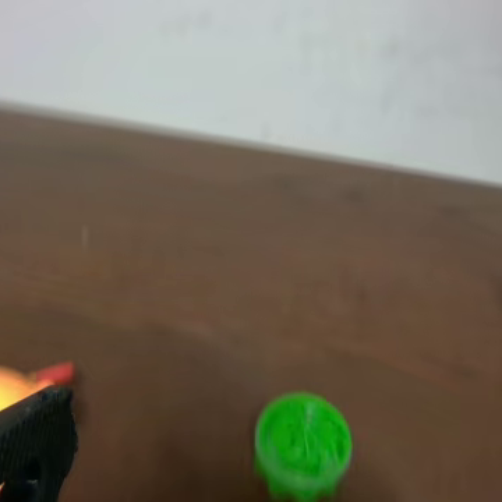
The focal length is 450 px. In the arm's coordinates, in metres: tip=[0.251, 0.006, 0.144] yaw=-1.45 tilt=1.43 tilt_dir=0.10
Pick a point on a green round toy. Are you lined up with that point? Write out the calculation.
Green round toy: pixel (301, 438)
Spot straight below the gripper: below the picture
Error right in the picture ~ 0.029 m
Error up in the picture ~ 0.080 m
Picture right, in the arm's axes = (cos(yaw), sin(yaw)) = (cos(-1.45), sin(-1.45)) = (0.121, -0.993)
Picture up, in the arm's axes = (-sin(yaw), cos(yaw)) = (0.993, 0.121)
Move = error right * picture right + error up * picture up = 0.029 * (0.121, -0.993) + 0.080 * (0.993, 0.121) = (0.083, -0.019) m
Goal = tip + move = (0.251, 0.006) + (0.083, -0.019) = (0.334, -0.013) m
Length of the move = sqrt(0.083**2 + (-0.019)**2) = 0.085 m
Lined up (within 0.02 m)? 0.085 >= 0.02, so no
